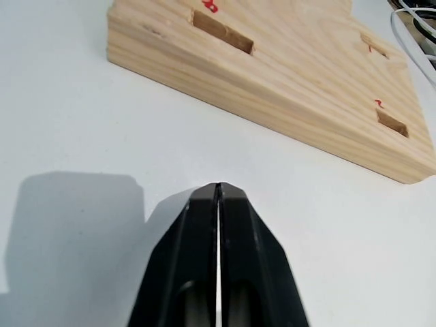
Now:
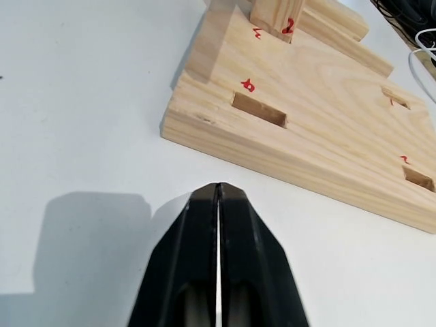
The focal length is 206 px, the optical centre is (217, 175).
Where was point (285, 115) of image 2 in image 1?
[252, 43]
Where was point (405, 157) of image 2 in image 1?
[379, 101]
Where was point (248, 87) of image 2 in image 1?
[211, 7]
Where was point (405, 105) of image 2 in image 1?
[384, 55]
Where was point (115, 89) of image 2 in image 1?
[56, 9]
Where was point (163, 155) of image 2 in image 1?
[111, 82]
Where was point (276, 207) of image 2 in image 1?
[242, 147]
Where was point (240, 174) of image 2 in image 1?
[203, 111]
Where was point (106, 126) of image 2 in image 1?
[42, 46]
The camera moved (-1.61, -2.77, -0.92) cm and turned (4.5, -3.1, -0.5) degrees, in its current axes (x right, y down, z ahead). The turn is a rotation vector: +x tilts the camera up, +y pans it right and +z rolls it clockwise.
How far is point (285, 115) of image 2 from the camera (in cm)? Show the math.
Same point in image 1: (252, 43)
Lens distortion: small
With the camera's turn undone = (252, 43) rotated by (-4.5, 3.1, 0.5) degrees = (263, 64)
Disparity in y = 64 - 115 = -51 px
Pixels from centre = 64 - 175 = -111 px
Depth = (focal length * move down - pixels from centre * move ahead) / disparity = (206 * (-2.77) - (-111) * (-0.92)) / (-51) = (-570.62 - 102.12) / (-51) = -672.74 / (-51) = 13.2 cm
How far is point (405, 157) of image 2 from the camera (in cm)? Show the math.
Same point in image 1: (379, 101)
Lens distortion: small
With the camera's turn undone = (379, 101) rotated by (-4.5, 3.1, 0.5) degrees = (394, 117)
Disparity in y = 117 - 157 = -40 px
Pixels from centre = 117 - 175 = -58 px
Depth = (focal length * move down - pixels from centre * move ahead) / disparity = (206 * (-2.77) - (-58) * (-0.92)) / (-40) = (-570.62 - 53.36) / (-40) = -623.98 / (-40) = 15.6 cm
